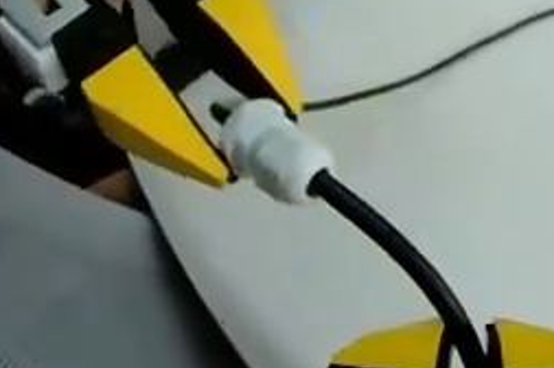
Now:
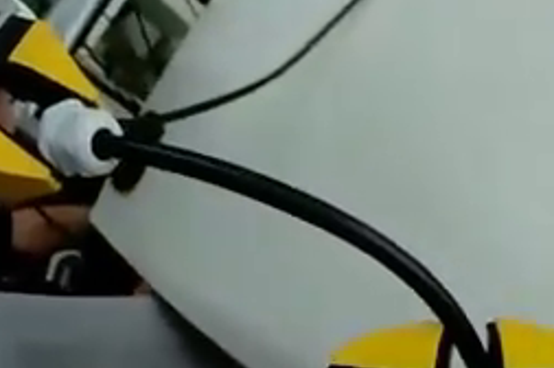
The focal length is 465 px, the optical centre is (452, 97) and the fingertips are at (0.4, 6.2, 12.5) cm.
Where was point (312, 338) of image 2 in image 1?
[314, 336]
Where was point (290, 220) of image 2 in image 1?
[354, 231]
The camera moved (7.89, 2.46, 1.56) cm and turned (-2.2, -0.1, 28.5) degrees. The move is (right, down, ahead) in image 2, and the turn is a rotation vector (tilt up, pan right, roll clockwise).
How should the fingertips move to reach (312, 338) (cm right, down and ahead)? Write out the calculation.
In image 1: (314, 336)
Lens distortion: too large to triangulate
Depth: about 23.6 cm
Right of the camera: about -8.2 cm
Down from the camera: about 14.0 cm
From the fingertips = (right, down, depth) - fingertips = (-8.2, 14.0, 23.6) - (0.4, 6.2, 12.5) = (-8.6, 7.8, 11.1) cm
Between the fingers? no
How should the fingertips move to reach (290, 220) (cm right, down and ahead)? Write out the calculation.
In image 1: (354, 231)
Lens distortion: too large to triangulate
Depth: about 29.5 cm
Right of the camera: about -11.0 cm
Down from the camera: about 8.3 cm
From the fingertips = (right, down, depth) - fingertips = (-11.0, 8.3, 29.5) - (0.4, 6.2, 12.5) = (-11.4, 2.1, 17.0) cm
Between the fingers? no
